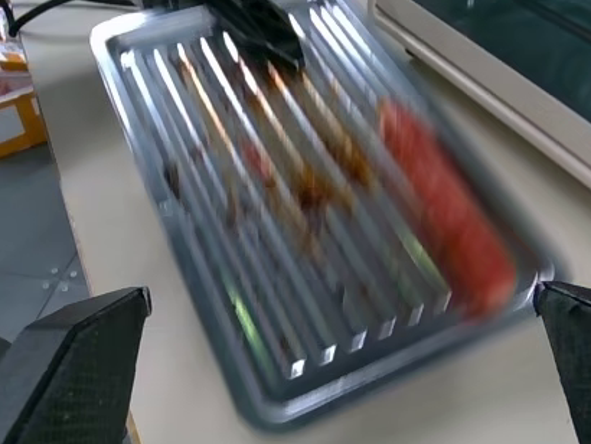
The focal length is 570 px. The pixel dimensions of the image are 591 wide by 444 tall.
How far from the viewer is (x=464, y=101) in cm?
40.2

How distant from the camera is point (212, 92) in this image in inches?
12.19

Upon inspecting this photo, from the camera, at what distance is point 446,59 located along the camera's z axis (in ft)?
1.190

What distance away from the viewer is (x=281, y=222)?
0.271m

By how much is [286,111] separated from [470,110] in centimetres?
15.6

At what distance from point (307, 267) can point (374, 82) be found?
0.405 feet

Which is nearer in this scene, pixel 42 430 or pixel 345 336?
pixel 42 430

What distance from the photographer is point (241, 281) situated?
25.1cm

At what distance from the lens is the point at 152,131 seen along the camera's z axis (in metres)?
0.297

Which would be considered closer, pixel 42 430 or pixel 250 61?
pixel 42 430

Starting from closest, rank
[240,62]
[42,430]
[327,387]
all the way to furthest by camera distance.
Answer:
1. [42,430]
2. [327,387]
3. [240,62]

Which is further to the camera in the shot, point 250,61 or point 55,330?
point 250,61

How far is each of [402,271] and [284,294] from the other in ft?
0.177

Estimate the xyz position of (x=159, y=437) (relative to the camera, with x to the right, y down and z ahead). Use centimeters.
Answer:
(-5.3, 8.4, 22.0)

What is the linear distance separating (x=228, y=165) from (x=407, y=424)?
150mm

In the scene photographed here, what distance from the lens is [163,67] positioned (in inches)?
12.41

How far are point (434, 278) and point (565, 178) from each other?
14.7 cm

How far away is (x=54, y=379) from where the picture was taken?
67 millimetres

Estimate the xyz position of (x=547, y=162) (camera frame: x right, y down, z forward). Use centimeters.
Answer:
(15.9, -3.8, 35.4)

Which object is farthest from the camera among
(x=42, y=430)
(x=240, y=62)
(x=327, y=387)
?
(x=240, y=62)

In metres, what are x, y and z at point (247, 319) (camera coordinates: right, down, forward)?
(-0.020, 0.041, 0.238)

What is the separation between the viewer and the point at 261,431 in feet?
0.721

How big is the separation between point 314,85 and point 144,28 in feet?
0.316
